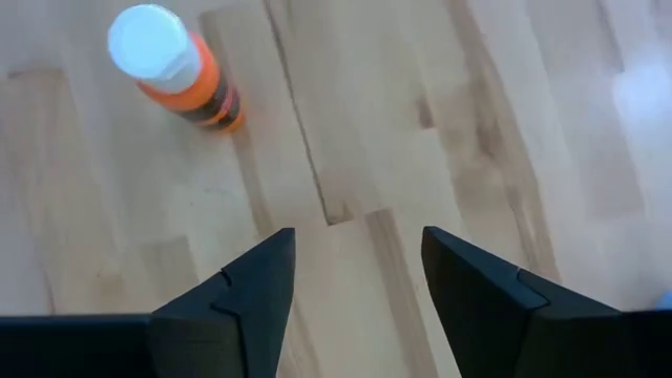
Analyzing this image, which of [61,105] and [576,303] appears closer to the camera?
[576,303]

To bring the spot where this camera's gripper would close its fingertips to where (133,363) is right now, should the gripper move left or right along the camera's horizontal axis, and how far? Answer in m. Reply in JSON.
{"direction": "left", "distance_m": 0.032}

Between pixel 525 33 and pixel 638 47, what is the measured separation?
0.09 meters

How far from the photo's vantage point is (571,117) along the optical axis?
23.7 centimetres

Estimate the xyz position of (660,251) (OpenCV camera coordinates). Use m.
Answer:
(0.231, 0.046, 0.239)

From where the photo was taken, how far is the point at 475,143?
0.23 metres

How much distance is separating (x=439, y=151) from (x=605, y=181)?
12.2cm

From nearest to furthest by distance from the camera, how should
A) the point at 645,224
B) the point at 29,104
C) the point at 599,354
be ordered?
the point at 599,354, the point at 29,104, the point at 645,224

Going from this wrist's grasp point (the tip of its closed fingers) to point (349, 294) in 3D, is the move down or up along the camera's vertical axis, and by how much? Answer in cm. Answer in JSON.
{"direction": "down", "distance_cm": 5.1}

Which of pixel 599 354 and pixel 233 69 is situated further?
pixel 233 69

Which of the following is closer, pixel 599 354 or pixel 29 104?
pixel 599 354

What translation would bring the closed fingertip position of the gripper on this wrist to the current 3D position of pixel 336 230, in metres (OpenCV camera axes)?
(-0.009, 0.010, 0.114)

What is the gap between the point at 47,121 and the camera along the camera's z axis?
0.21 meters

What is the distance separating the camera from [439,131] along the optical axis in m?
0.23

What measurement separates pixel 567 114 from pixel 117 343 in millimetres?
282

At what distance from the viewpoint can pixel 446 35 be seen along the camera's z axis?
0.760 ft

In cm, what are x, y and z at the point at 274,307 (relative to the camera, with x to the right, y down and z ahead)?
(-1.4, 2.8, 8.1)

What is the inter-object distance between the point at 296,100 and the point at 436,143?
0.10m

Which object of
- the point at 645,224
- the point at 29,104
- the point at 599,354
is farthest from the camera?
the point at 645,224

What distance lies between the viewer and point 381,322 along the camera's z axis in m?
0.22

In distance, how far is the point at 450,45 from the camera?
0.23m

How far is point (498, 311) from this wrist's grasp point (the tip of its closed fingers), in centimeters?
4.8

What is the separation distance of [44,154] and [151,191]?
69mm

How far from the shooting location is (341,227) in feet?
0.73

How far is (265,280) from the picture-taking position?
0.238 ft

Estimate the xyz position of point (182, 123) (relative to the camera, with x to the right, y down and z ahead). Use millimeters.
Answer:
(-96, -40, 217)

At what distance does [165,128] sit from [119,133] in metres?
0.03
